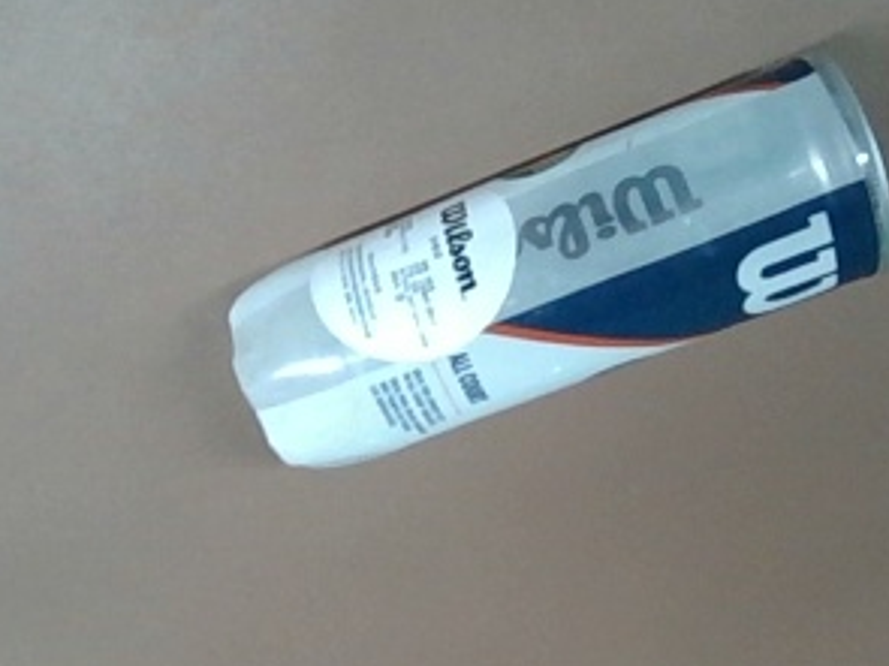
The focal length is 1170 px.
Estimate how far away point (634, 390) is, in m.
0.450
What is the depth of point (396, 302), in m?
0.374
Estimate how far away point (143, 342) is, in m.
0.455
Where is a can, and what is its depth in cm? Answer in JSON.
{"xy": [559, 308], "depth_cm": 36.5}
